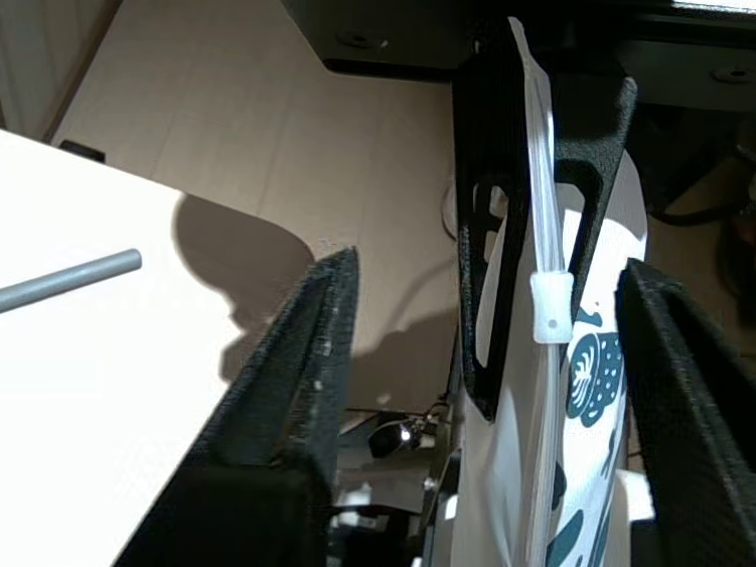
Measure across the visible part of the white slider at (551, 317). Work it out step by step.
Physical size ≈ 1.2 cm
Edge pixels: (551, 272), (551, 343)
Size in pixels = 343 - 272 = 71 px
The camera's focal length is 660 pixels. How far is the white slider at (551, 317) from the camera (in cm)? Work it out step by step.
Distance = focal length · physical size / size in pixels = 660 · 1.2 / 71 = 11.2 cm
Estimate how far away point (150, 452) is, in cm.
31.0
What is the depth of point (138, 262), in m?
0.341
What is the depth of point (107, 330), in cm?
32.6
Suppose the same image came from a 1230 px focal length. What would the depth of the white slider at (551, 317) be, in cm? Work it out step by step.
Distance = focal length · physical size / size in pixels = 1230 · 1.2 / 71 = 20.8 cm
